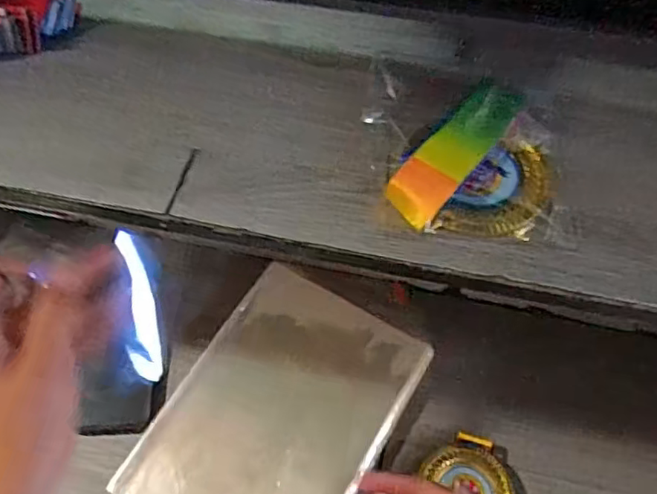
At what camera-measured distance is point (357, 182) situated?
1.087ft

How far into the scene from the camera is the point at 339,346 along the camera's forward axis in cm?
56.0

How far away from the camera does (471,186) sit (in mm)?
325

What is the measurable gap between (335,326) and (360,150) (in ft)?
0.855

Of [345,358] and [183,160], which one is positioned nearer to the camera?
[183,160]

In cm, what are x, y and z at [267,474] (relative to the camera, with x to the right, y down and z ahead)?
(-5.2, 19.6, 50.8)

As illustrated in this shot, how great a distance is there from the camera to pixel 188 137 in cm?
34.9

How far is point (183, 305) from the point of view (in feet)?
1.884

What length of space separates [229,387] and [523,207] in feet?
1.101

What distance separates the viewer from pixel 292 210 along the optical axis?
1.055 feet

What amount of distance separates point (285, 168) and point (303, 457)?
290 mm

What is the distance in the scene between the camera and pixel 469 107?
0.350 metres

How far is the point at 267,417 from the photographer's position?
1.748 ft

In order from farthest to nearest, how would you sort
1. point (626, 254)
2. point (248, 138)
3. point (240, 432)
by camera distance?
point (240, 432), point (248, 138), point (626, 254)

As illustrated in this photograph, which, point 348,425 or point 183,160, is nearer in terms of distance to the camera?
point 183,160

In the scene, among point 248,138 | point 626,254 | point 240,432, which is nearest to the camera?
point 626,254

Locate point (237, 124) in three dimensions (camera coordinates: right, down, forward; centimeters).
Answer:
(-5.5, -7.4, 35.7)

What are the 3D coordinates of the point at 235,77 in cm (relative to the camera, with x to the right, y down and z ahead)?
(-6.0, -10.9, 37.9)

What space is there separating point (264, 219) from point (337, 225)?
40mm

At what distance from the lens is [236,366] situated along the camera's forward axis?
1.809 ft

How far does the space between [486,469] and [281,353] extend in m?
0.210

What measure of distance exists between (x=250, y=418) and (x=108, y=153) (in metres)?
0.290
